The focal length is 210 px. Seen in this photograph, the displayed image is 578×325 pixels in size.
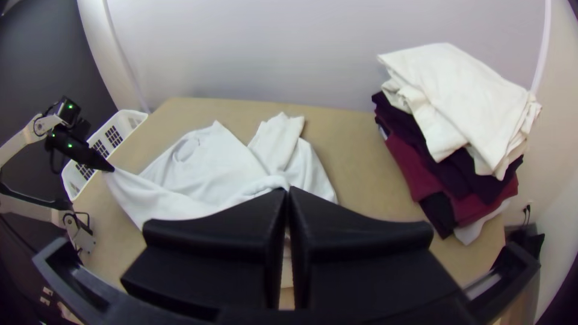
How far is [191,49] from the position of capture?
0.697 meters

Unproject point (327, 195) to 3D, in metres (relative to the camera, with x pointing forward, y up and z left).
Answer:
(0.372, -0.107, -0.071)

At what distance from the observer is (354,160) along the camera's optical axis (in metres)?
0.431

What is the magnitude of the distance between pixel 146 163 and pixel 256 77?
46.7 cm

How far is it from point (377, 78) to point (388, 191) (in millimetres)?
335

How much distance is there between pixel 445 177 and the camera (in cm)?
25.0

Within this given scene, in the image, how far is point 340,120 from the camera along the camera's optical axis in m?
0.540

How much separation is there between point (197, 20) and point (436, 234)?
89.9cm

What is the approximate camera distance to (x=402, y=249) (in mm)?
37

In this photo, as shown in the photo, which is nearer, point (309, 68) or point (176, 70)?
point (309, 68)

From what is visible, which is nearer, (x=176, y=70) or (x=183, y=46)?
(x=183, y=46)

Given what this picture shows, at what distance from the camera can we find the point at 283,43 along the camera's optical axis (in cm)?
57.3

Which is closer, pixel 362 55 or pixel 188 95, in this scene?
pixel 362 55

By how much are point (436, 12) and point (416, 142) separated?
35.8 cm

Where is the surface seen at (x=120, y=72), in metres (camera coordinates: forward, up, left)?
(0.934, 0.418, 1.077)

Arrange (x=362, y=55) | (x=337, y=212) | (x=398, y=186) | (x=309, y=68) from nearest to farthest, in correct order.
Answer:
(x=337, y=212), (x=398, y=186), (x=362, y=55), (x=309, y=68)

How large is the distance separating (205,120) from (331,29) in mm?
480

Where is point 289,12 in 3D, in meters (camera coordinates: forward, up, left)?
(0.501, 0.351, 0.001)

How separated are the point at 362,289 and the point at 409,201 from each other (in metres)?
0.380

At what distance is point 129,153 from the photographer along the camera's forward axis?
583 mm

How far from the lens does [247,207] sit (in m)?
0.068

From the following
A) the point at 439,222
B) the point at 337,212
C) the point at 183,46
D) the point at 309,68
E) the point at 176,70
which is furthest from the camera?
the point at 176,70

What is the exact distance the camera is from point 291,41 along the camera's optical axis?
1.840 ft
